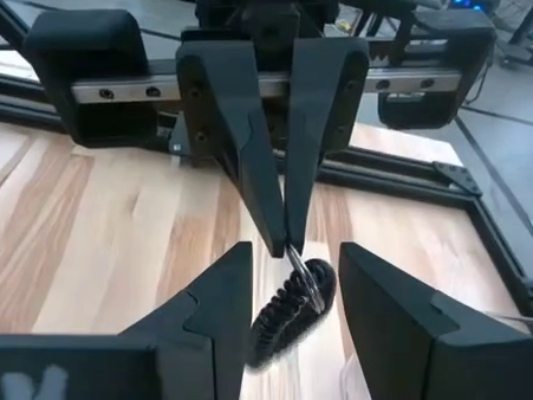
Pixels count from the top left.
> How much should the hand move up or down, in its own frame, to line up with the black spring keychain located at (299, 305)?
Down: 2.4 cm
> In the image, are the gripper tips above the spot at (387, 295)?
Yes
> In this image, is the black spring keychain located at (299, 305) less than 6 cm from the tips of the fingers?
Yes
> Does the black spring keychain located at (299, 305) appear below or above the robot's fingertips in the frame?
Below
